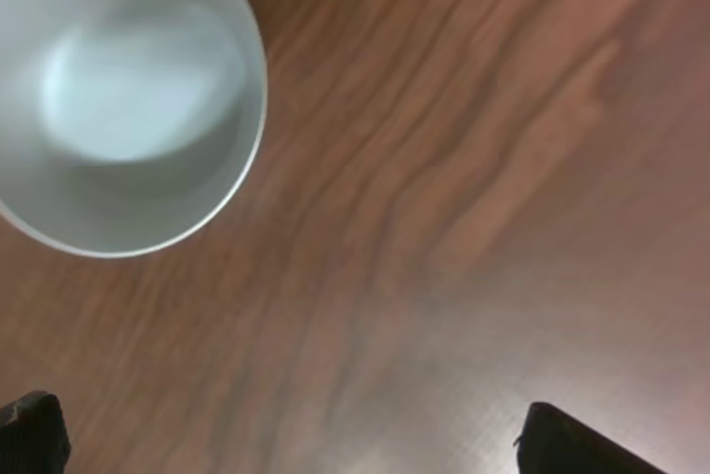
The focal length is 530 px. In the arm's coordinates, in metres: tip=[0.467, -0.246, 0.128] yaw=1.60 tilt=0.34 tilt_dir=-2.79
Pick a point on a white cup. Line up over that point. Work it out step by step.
White cup: at (106, 79)
Going straight down, the gripper lands at: (322, 294)
Gap right in the image ≈ -0.094 m
Gap up in the image ≈ 0.093 m
Image right, in the arm's axes = (cos(yaw), sin(yaw)) = (cos(1.60), sin(1.60)) = (-0.029, 1.000)
Image up, in the arm's axes = (-sin(yaw), cos(yaw)) = (-1.000, -0.029)
Move = gap right * image right + gap up * image up = -0.094 * (-0.029, 1.000) + 0.093 * (-1.000, -0.029) = (-0.090, -0.097) m
New position = tip + move = (0.467, -0.246) + (-0.090, -0.097) = (0.377, -0.343) m
Distance to move = sqrt((-0.090)^2 + (-0.097)^2) = 0.132 m
Lined up already (within 0.02 m)? 0.132 >= 0.02, so no
